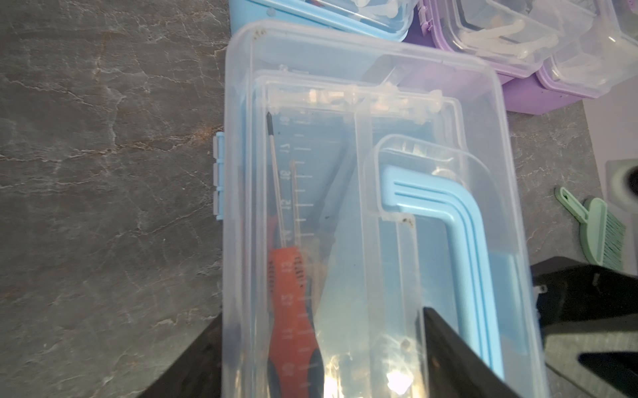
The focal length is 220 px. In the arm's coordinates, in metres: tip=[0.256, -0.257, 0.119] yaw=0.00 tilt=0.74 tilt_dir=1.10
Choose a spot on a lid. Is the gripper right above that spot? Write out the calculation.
Lid: at (512, 32)
Spot straight below the gripper: (273, 279)
Offset right in the image ~ 0.207 m
Offset up in the image ~ 0.218 m
Image right, in the arm's axes = (cos(yaw), sin(yaw)) = (cos(0.00), sin(0.00)) = (1.000, 0.000)
Image up, in the arm's axes = (-sin(yaw), cos(yaw)) = (0.000, 1.000)
Move = offset right * image right + offset up * image up = 0.207 * (1.000, 0.000) + 0.218 * (0.000, 1.000) = (0.207, 0.218) m
Target = tip + move = (0.256, -0.257) + (0.207, 0.218) = (0.463, -0.039) m
Length of the move = sqrt(0.207**2 + 0.218**2) = 0.301 m
Lined up (within 0.02 m)? 0.301 >= 0.02, so no
